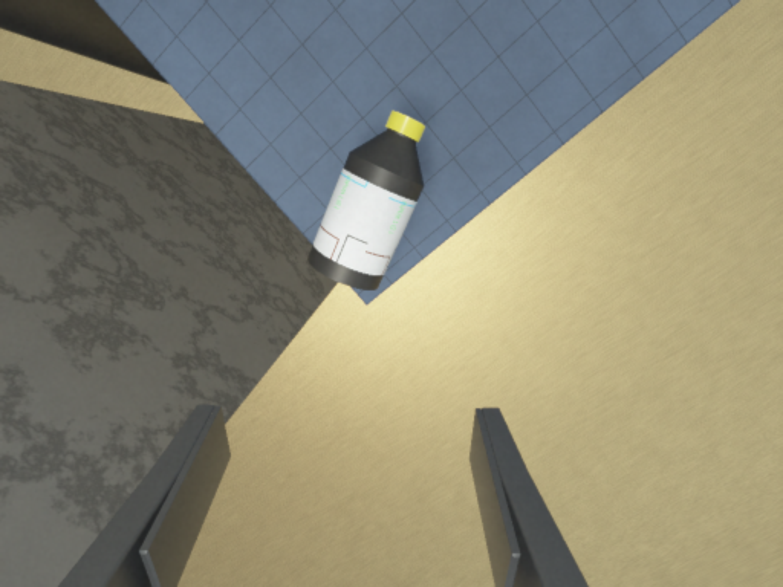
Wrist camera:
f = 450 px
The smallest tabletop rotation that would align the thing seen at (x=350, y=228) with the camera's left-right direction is 66°.
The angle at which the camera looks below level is 74°.
